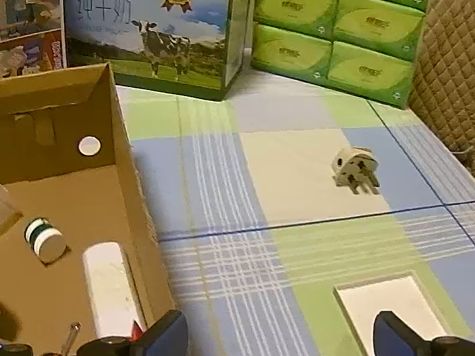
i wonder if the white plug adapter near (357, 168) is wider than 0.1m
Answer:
no
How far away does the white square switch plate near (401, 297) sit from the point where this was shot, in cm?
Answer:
40.8cm
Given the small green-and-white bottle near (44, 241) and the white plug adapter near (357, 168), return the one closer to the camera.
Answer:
the small green-and-white bottle
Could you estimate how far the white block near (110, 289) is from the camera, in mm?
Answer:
350mm
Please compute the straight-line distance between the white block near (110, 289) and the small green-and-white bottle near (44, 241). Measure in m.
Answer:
0.081m
